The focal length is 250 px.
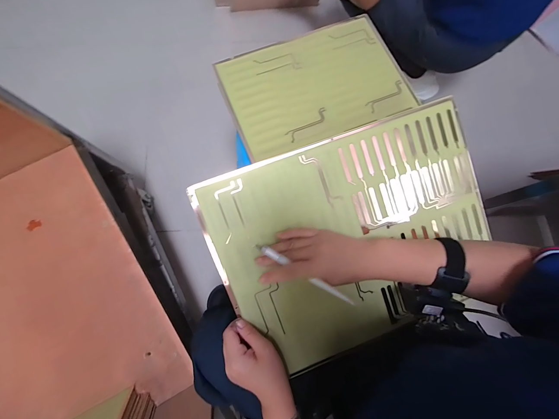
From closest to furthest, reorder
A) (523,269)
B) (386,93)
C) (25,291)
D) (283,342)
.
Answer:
(523,269)
(283,342)
(386,93)
(25,291)

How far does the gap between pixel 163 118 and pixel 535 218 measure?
137.1cm

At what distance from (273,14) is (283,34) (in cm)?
9.0

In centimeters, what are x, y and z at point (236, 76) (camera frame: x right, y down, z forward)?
(-8.0, -24.6, 46.1)

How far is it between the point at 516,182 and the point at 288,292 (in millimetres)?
1122

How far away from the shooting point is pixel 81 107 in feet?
2.944

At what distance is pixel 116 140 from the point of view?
2.957ft

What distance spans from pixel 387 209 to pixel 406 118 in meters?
0.142

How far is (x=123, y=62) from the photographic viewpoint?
1.183 metres

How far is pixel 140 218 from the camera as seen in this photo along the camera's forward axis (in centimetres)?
67.8

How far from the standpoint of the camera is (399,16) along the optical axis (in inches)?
27.71

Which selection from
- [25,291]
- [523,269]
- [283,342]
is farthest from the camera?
[25,291]

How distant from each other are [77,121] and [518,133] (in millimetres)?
2072

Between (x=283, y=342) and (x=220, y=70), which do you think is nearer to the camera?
(x=283, y=342)

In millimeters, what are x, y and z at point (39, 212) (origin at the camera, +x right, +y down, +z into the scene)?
(-491, 7, 510)

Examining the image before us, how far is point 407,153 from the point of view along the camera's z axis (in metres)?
0.389

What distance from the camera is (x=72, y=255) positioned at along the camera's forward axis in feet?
1.693

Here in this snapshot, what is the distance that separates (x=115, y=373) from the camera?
51.9 cm

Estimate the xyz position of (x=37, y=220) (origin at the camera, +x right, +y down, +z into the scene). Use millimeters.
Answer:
(-492, 23, 506)

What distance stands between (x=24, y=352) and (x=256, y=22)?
1328 mm

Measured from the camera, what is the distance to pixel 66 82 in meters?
1.009

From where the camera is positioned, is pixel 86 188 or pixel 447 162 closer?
pixel 447 162

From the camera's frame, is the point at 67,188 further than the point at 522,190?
No
